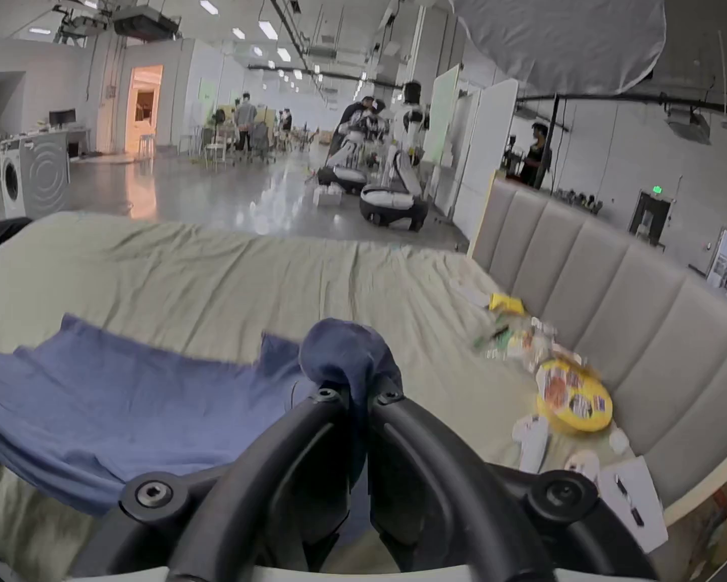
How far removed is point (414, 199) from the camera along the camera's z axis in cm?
273.8

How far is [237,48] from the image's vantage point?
4.779m

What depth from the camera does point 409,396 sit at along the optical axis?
1.556ft

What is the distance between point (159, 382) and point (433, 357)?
50.8cm

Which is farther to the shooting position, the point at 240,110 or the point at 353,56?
the point at 353,56

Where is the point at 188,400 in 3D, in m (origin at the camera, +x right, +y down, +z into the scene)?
(-0.265, 0.176, 0.368)

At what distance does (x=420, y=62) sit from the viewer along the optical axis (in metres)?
4.293

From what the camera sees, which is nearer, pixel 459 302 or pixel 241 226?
pixel 459 302

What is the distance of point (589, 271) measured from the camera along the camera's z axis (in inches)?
21.36

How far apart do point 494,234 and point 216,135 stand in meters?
5.791

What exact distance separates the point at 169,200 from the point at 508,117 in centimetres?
368.4

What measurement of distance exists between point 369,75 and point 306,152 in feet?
8.533

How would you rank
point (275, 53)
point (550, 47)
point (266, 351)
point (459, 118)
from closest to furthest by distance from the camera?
1. point (266, 351)
2. point (550, 47)
3. point (459, 118)
4. point (275, 53)

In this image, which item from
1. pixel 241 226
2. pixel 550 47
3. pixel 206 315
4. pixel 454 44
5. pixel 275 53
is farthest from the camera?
pixel 275 53

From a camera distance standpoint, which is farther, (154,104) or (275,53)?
(275,53)

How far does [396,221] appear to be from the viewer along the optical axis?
275.3cm

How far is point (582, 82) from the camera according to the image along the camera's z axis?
2.098ft

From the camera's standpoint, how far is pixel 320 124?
6.041 m

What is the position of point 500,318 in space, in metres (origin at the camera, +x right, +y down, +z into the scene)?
(0.372, 0.083, 0.724)

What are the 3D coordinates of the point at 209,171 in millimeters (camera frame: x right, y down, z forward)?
(-2628, -1963, 4085)

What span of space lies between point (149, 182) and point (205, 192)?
1.125 metres

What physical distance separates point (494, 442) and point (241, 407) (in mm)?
403

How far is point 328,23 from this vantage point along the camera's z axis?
4.869 meters
